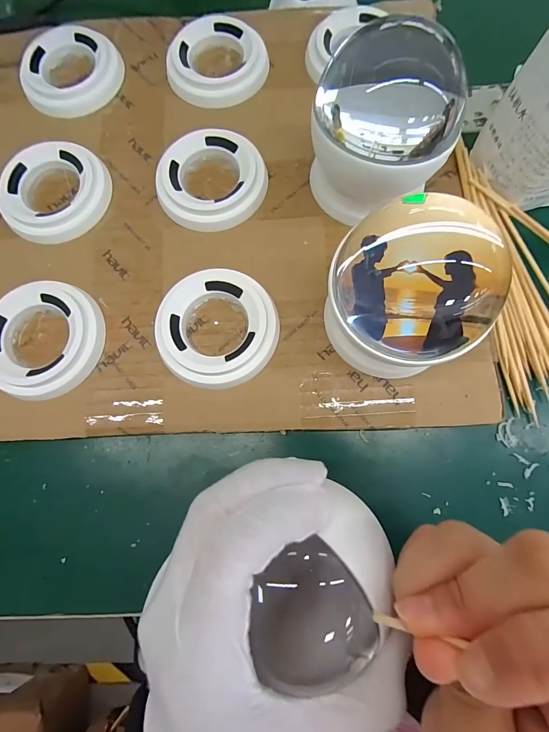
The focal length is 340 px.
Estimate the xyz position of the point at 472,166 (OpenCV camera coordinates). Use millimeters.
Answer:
(130, -131, 225)

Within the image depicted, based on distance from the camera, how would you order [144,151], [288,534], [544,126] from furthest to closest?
[144,151] > [544,126] > [288,534]

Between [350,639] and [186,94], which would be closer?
[350,639]

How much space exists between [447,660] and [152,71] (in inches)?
14.48

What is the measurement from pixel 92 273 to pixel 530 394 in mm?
276

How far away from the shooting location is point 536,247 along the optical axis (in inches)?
8.51

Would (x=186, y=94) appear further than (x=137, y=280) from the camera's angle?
Yes

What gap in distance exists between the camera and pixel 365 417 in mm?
193

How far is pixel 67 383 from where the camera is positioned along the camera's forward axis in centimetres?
19.7

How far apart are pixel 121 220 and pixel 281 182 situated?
110mm

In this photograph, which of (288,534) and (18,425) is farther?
(18,425)

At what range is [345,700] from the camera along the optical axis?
0.403 feet

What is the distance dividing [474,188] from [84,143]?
26.8cm

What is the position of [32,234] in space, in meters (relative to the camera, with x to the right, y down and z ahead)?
(-0.156, -0.085, 0.222)

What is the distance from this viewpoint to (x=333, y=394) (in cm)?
19.7

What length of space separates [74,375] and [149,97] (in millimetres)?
208

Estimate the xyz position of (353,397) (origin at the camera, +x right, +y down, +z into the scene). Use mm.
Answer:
(45, 18, 196)

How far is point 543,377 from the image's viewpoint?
0.201 meters

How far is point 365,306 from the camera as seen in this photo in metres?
0.170

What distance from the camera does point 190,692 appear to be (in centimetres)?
10.6

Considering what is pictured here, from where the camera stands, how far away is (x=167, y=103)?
24.7 cm

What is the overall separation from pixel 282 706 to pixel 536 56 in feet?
1.012

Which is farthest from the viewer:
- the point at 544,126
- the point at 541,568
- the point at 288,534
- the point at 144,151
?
the point at 144,151
